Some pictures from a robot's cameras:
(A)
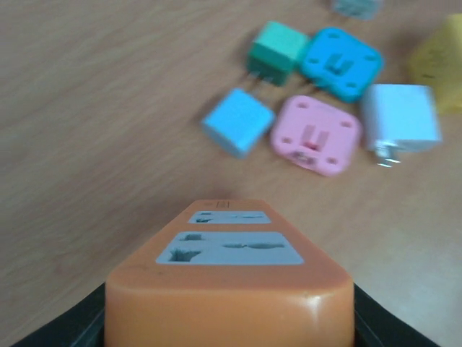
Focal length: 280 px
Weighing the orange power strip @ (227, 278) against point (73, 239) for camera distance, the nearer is the orange power strip @ (227, 278).
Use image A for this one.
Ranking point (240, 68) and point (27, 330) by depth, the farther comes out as point (240, 68).
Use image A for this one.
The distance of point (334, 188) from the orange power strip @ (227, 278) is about 20.3 centimetres.
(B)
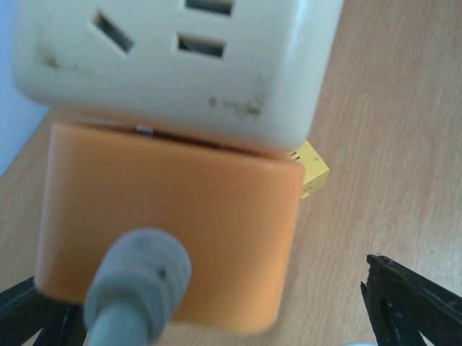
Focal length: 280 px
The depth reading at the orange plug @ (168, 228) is 5.1 centimetres.
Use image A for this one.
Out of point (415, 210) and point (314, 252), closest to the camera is point (314, 252).
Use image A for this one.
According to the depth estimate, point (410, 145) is 23.2 centimetres from the camera.
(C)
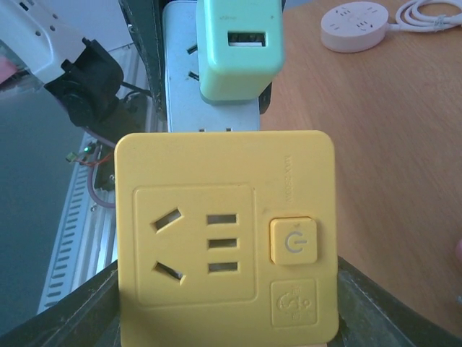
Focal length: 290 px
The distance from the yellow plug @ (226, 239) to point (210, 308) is 1.8 centimetres.
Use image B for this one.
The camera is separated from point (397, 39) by 39.9 centimetres.
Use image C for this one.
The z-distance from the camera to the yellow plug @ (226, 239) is 7.5 centimetres.
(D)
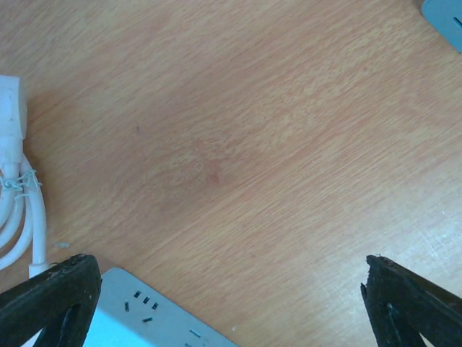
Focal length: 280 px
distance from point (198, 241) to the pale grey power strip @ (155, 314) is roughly 4.8 centimetres
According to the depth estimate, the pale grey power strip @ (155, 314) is 16.4 centimetres from the camera.
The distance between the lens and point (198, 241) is 18.0 centimetres.
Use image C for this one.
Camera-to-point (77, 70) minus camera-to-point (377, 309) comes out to 27.8 centimetres.
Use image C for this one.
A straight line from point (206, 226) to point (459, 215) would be 30.6 centimetres long.
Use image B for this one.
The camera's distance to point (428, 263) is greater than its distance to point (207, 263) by 23.6 centimetres.
